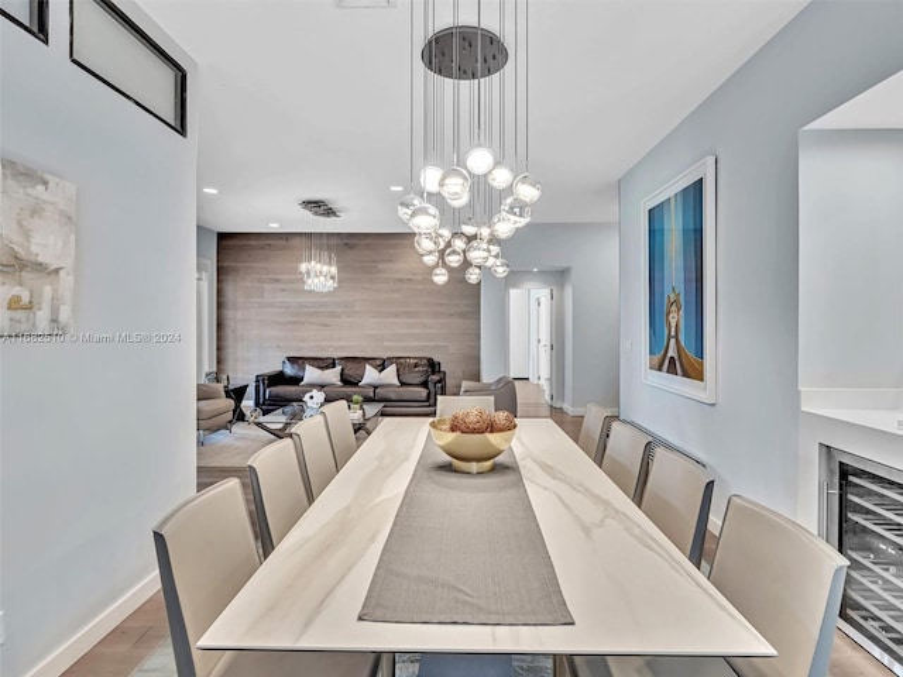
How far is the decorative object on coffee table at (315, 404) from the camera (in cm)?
527.7
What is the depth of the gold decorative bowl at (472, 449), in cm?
186.9
